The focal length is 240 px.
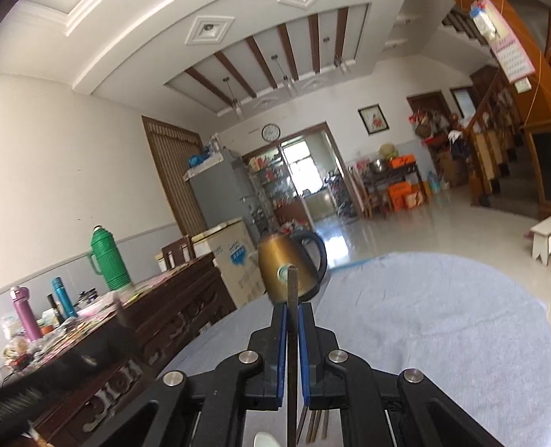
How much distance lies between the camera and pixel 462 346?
9.62 inches

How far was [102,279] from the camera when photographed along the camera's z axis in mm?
1400

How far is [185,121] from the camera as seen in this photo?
3562mm

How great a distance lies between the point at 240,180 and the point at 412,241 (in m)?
2.28

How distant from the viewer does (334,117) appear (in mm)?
4375

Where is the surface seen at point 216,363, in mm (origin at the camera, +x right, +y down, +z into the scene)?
(-144, 328, 496)

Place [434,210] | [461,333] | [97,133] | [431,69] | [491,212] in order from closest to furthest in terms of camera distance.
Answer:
[461,333], [97,133], [491,212], [434,210], [431,69]

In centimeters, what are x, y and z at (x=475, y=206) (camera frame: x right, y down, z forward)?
(252.9, -28.5, 232.3)

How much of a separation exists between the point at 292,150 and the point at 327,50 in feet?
7.36

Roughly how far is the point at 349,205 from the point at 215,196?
2.87 m

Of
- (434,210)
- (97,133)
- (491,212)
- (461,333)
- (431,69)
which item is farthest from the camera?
(431,69)

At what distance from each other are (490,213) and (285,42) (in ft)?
10.43

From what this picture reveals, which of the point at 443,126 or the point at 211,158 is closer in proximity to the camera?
the point at 211,158

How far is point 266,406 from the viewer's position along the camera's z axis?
0.209ft

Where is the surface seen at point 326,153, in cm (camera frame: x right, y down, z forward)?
(101.9, -143.1, 470.8)

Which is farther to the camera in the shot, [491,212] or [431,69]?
[431,69]

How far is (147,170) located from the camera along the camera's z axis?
239.7 centimetres

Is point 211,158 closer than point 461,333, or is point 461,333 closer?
point 461,333

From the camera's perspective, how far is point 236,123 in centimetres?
459.7

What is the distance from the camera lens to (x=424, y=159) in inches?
161.53

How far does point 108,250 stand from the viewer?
913 millimetres

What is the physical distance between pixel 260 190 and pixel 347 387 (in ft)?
14.53

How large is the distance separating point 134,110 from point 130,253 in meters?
1.85
